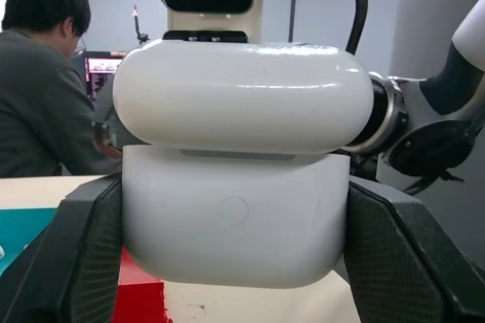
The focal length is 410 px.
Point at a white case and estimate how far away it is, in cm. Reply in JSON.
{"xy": [232, 221], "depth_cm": 8.3}
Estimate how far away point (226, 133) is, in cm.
7.7
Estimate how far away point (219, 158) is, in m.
0.085
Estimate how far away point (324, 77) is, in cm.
7.5
